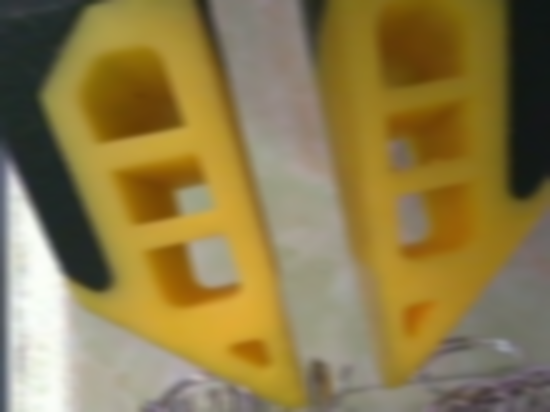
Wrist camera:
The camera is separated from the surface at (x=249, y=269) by 8.2 centimetres.
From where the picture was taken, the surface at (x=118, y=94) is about 7.9 centimetres away.
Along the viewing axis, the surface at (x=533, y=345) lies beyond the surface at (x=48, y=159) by 20.9 centimetres.
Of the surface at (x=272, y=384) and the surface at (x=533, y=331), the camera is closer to the surface at (x=272, y=384).
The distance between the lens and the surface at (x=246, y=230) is 8.0 centimetres.
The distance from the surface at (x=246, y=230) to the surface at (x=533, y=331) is 25.3 centimetres.
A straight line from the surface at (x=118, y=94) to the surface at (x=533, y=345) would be 26.6 centimetres long.
